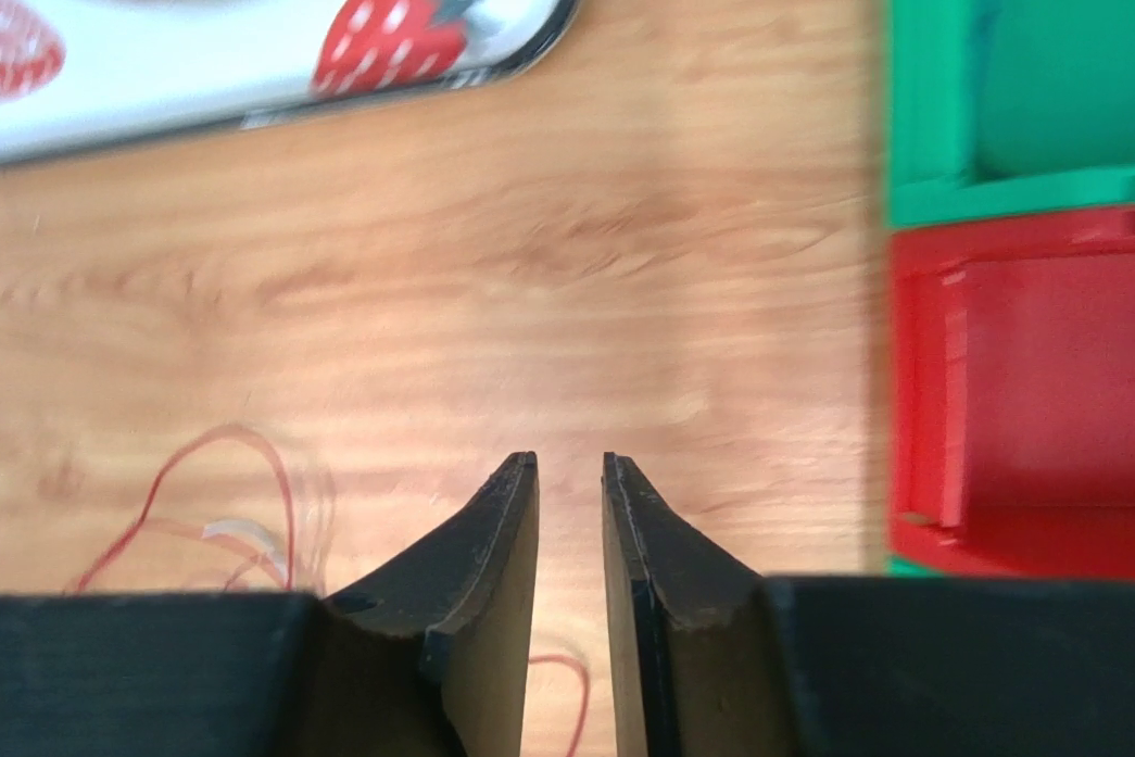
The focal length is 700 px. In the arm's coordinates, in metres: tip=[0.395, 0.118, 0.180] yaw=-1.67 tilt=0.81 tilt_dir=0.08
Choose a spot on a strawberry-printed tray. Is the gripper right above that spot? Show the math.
Strawberry-printed tray: pixel (26, 77)
Where the gripper would land: (643, 395)
Error right in the image: about -0.302 m
Error up in the image: about 0.157 m
Image right, in the arm's axes = (cos(yaw), sin(yaw)) = (cos(-1.67), sin(-1.67)) = (-0.099, -0.995)
Image up, in the arm's axes = (-sin(yaw), cos(yaw)) = (0.995, -0.099)
Move = error right * image right + error up * image up = -0.302 * (-0.099, -0.995) + 0.157 * (0.995, -0.099) = (0.186, 0.285) m
Goal = tip + move = (0.395, 0.118) + (0.186, 0.285) = (0.581, 0.403) m
Length of the move = sqrt(0.186^2 + 0.285^2) = 0.340 m
Lined up (within 0.02 m)? 0.340 >= 0.02, so no
